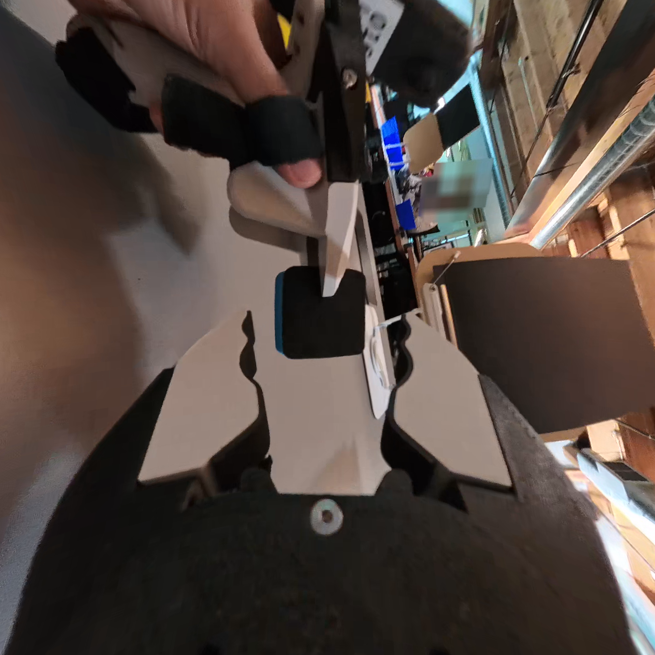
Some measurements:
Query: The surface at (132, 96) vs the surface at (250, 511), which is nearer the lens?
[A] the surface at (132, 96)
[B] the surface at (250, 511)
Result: [B] the surface at (250, 511)
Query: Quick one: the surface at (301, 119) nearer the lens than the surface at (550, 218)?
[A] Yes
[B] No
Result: [A] Yes
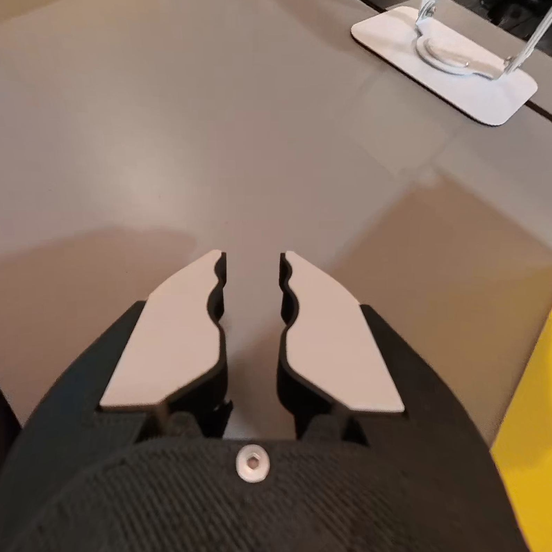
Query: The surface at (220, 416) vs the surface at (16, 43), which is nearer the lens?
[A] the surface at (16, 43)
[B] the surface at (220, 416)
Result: [B] the surface at (220, 416)
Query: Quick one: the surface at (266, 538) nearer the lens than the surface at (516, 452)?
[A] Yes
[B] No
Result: [A] Yes
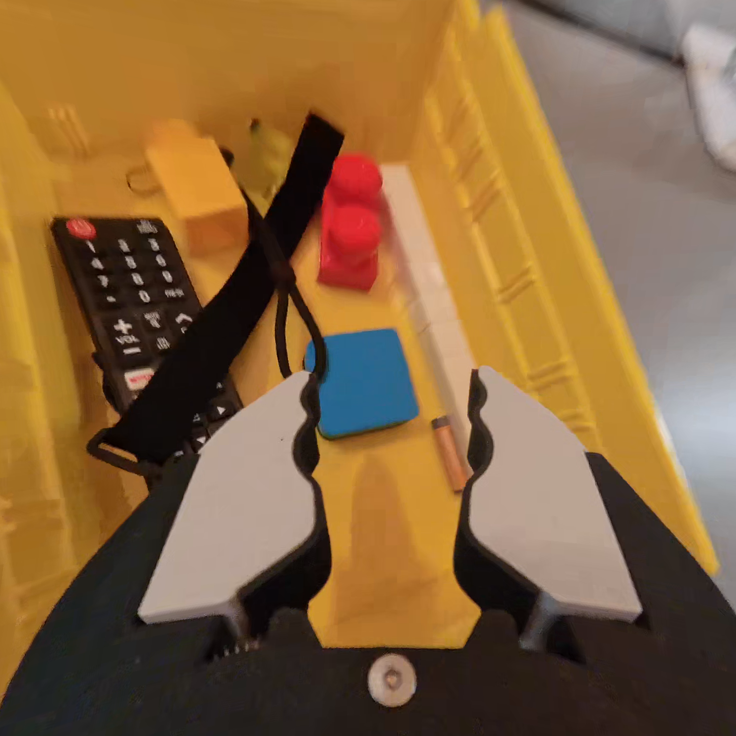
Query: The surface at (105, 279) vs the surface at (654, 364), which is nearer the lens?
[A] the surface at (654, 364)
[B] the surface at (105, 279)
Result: [B] the surface at (105, 279)
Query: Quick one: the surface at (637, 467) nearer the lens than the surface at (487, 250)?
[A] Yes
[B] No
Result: [A] Yes
